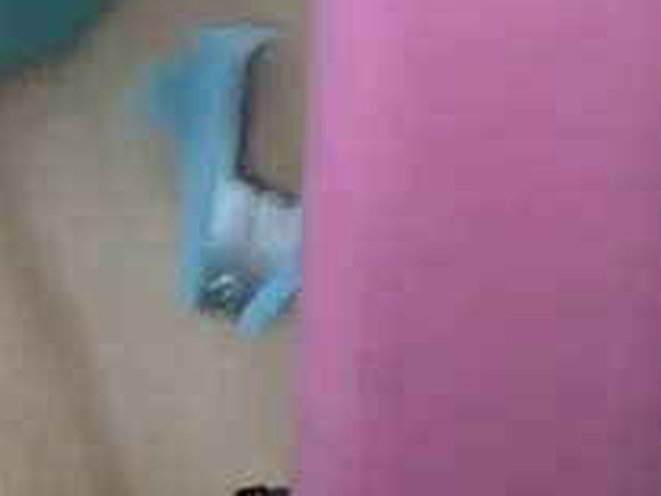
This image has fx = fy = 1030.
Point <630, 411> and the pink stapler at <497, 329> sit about 12 mm from each other.
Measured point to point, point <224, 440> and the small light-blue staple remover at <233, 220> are 46 mm apart.
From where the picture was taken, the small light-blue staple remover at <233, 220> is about 202 mm away.
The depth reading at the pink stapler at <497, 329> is 75 mm.
